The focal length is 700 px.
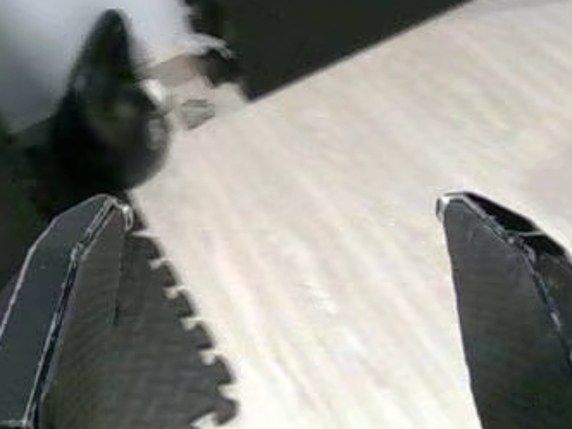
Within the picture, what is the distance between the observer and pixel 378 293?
2.945 feet

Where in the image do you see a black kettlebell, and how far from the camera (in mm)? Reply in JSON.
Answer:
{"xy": [104, 102], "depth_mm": 941}

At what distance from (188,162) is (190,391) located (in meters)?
0.349

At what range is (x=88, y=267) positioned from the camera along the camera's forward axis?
0.087 meters

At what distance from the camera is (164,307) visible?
0.910 meters

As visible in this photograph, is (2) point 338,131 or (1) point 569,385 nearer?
(1) point 569,385

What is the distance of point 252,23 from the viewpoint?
972 millimetres

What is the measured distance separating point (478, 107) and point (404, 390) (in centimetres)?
43.6

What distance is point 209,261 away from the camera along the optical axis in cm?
95.2

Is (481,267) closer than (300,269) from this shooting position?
Yes

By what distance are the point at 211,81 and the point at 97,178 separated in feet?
0.842

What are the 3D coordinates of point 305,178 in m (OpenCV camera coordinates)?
(0.028, -0.053, 1.005)

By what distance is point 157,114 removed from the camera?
3.392ft

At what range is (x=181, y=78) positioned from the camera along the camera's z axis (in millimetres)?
1115

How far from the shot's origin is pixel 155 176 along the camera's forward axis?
1037 mm

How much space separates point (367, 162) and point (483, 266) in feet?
3.004

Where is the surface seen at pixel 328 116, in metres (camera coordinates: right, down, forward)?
(0.064, -0.150, 1.061)

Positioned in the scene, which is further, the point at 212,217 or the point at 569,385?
the point at 212,217
